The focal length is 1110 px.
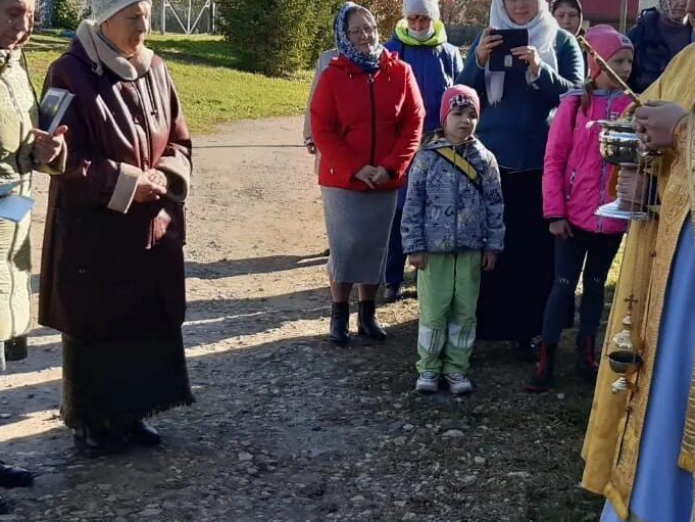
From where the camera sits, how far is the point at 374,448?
5412mm

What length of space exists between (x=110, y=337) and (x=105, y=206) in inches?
24.0

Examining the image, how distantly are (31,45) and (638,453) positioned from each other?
23.9m

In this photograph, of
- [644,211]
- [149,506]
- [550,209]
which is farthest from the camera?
[550,209]

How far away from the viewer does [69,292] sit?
16.3ft

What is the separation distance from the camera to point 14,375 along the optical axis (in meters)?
6.41

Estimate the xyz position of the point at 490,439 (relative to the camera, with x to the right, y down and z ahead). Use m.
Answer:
(0.72, 0.89, 5.52)

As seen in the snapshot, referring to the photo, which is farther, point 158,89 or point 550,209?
point 550,209

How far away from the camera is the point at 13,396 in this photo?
6.06 m

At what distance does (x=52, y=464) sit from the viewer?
16.9ft

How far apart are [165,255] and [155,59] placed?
0.93 m

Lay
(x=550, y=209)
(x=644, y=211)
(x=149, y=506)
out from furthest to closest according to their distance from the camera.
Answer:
(x=550, y=209) > (x=149, y=506) > (x=644, y=211)

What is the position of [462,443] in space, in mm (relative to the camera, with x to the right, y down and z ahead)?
(572, 905, 5473)

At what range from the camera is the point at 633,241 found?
4019 mm

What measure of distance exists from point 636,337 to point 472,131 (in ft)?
8.45

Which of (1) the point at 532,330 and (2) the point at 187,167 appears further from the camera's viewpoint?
(1) the point at 532,330

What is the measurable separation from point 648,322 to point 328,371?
3006mm

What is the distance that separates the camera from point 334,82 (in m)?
6.84

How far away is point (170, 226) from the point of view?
5.20 m

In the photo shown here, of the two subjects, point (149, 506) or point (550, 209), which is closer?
point (149, 506)

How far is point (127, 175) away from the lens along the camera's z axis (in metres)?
4.86

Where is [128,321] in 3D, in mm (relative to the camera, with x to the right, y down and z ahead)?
(-999, 275, 5078)

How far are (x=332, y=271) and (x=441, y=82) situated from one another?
1.85 meters
